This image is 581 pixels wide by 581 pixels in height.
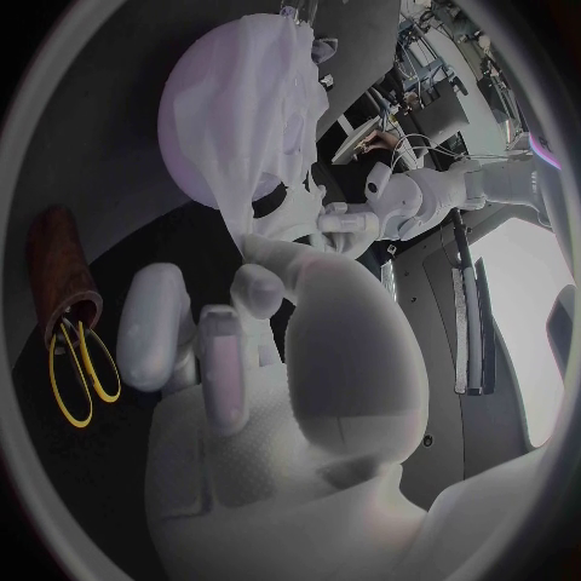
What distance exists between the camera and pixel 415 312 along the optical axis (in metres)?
1.68

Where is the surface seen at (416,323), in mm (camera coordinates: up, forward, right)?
(-325, 1576, 1580)

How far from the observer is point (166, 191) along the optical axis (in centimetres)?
23.8

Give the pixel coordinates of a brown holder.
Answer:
[61, 272]

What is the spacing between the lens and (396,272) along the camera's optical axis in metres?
2.42

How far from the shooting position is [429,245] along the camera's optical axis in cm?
207.7

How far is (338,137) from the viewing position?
1.93 metres

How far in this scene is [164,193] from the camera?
23.4 cm

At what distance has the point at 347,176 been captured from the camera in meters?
2.26

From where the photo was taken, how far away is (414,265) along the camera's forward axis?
214.0 cm

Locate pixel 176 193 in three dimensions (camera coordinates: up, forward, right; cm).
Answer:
(15.5, 26.0, -21.9)
